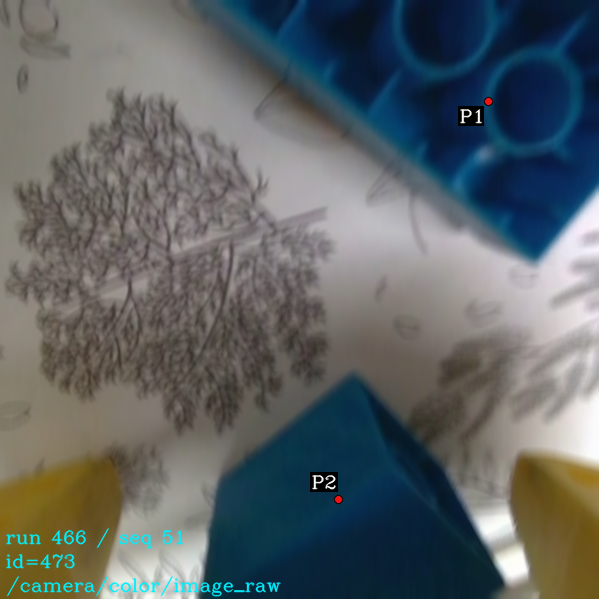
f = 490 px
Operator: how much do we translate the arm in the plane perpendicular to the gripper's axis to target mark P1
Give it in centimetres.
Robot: right 2.3, up 6.8
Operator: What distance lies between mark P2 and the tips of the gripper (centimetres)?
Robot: 2.2
